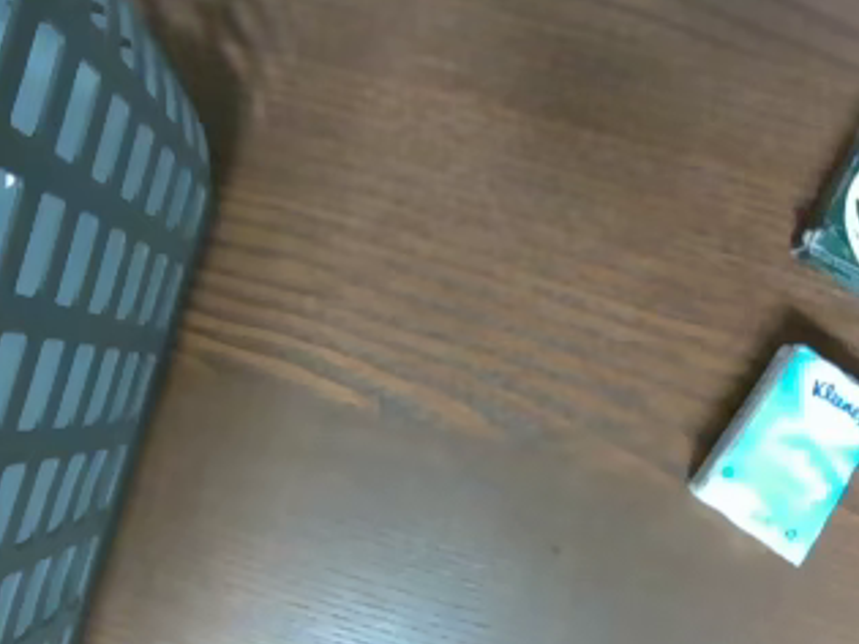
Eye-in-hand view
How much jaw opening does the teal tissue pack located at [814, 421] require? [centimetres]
Close to 4.9 centimetres.
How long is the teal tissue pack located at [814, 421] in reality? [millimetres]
I'd say 72 millimetres.
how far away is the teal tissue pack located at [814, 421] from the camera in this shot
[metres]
Its depth is about 0.348 metres.
